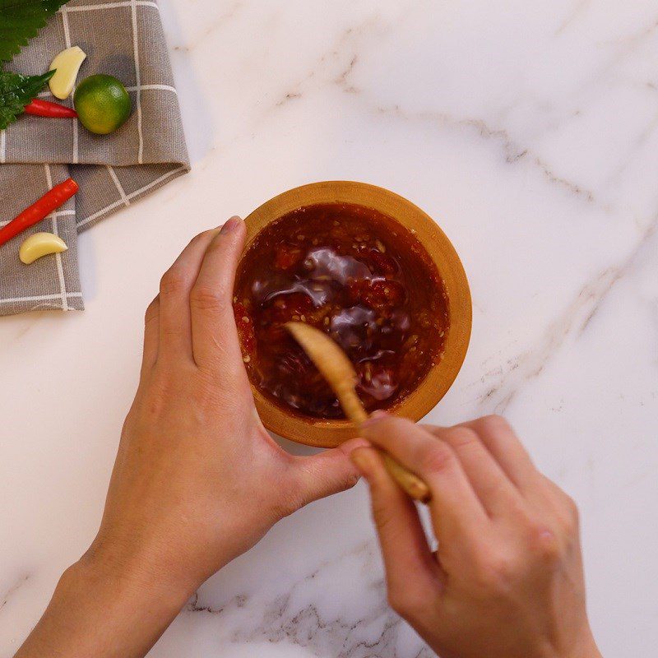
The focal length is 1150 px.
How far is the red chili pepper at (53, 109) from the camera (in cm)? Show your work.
Opposite edges: (25, 106), (77, 116)
Physical size ≈ 3.0 cm
Apparent size = √((77 - 25)² + (116 - 106)²) = 53 px
Distance from the camera = focal length × physical size / apparent size = 1150 × 3.0 / 53 = 65.1 cm
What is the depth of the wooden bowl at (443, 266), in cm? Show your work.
Opposite edges: (333, 180), (333, 447)
Physical size ≈ 13.4 cm
Apparent size = 447 - 180 = 267 px
Distance from the camera = focal length × physical size / apparent size = 1150 × 13.4 / 267 = 57.7 cm
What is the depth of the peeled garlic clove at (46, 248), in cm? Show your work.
Opposite edges: (18, 257), (63, 240)
Physical size ≈ 2.6 cm
Apparent size = √((63 - 18)² + (257 - 240)²) = 48 px
Distance from the camera = focal length × physical size / apparent size = 1150 × 2.6 / 48 = 62.3 cm
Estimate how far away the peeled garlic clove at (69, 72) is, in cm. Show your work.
Opposite edges: (76, 45), (56, 98)
Physical size ≈ 3.1 cm
Apparent size = √((76 - 56)² + (98 - 45)²) = 57 px
Distance from the camera = focal length × physical size / apparent size = 1150 × 3.1 / 57 = 62.5 cm
